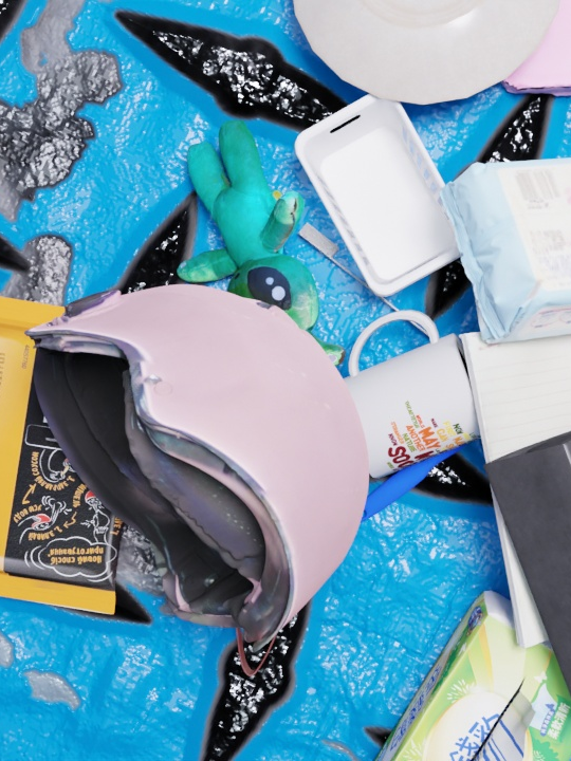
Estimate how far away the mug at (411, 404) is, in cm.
68.2
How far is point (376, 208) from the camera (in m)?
0.669
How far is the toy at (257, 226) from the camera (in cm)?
69.3
